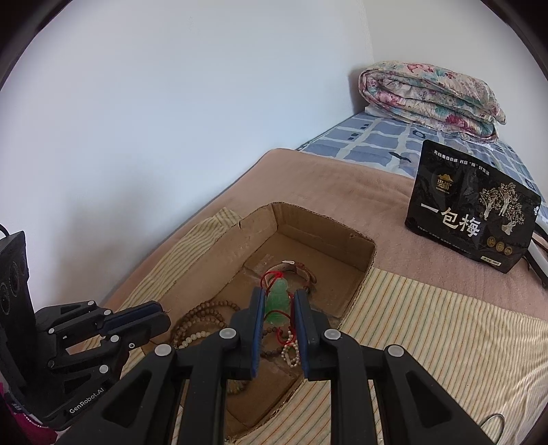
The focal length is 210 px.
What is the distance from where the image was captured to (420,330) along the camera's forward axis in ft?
0.621

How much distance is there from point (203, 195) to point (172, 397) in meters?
0.444

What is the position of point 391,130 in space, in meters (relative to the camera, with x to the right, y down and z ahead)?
(0.461, -0.430, 0.663)

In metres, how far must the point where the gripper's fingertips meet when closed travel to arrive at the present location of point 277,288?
0.005

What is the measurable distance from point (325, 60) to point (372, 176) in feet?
1.849

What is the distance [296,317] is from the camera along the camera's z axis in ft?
0.330

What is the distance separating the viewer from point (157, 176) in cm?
34.7

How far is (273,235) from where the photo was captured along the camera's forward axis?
13.01 inches

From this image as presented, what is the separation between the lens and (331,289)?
0.828 ft

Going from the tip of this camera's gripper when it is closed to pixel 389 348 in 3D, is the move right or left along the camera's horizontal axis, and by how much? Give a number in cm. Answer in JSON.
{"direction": "right", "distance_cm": 4.4}

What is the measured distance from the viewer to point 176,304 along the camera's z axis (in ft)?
0.758

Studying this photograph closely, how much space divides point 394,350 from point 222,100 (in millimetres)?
498

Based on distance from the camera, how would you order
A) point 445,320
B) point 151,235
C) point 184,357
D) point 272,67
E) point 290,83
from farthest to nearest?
point 290,83
point 272,67
point 151,235
point 445,320
point 184,357

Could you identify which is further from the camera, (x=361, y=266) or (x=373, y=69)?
(x=373, y=69)

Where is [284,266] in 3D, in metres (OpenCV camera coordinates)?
(0.011, 0.035, 0.268)

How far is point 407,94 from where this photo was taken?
0.634m

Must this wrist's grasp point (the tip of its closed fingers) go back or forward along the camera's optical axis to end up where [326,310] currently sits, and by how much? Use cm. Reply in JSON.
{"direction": "forward", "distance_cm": 10.3}

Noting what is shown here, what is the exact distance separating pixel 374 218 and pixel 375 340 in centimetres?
21.0

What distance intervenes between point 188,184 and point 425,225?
45.3cm

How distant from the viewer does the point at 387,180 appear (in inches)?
15.64

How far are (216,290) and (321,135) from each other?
0.659 m

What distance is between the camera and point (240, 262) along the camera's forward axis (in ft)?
0.973

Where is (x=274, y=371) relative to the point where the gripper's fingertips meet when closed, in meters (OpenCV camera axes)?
(-0.002, 0.106, 0.065)

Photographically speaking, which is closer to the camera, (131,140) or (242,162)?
(131,140)

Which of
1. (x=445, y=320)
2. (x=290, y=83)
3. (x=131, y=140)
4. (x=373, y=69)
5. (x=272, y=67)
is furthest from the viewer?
(x=373, y=69)

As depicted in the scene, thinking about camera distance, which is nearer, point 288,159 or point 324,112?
point 288,159

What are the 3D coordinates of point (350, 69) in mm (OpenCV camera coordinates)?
(357, -807, 717)
